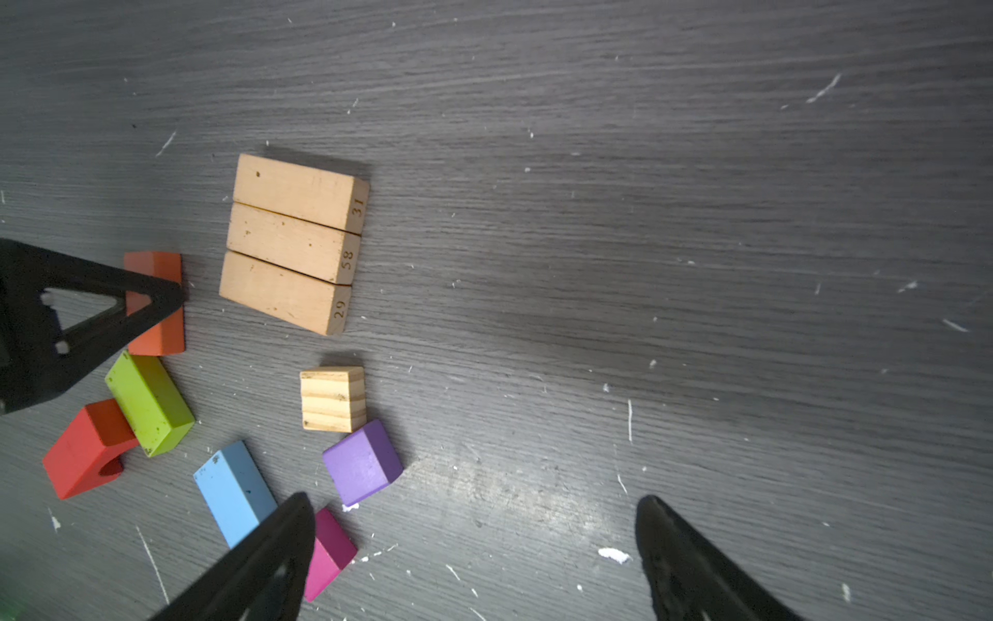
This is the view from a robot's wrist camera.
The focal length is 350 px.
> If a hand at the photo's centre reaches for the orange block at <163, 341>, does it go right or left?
left
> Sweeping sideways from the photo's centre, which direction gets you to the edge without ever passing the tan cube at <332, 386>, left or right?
right
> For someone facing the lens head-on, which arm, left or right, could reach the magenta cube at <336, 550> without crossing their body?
right
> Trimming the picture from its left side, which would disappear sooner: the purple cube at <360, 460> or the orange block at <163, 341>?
the orange block
